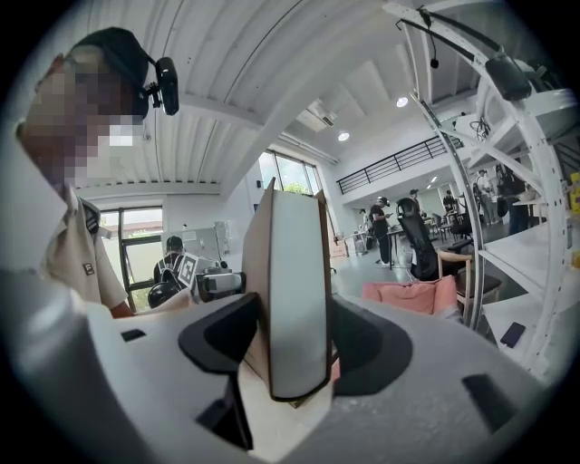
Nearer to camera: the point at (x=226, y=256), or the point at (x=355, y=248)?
point at (x=226, y=256)
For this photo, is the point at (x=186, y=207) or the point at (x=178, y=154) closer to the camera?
point at (x=178, y=154)
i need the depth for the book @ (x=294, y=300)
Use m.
0.08
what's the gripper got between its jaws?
a thick book
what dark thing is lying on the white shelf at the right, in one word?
phone
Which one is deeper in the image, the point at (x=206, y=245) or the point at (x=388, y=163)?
point at (x=388, y=163)
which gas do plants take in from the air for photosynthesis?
carbon dioxide
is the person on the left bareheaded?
no, they're wearing a dark cap
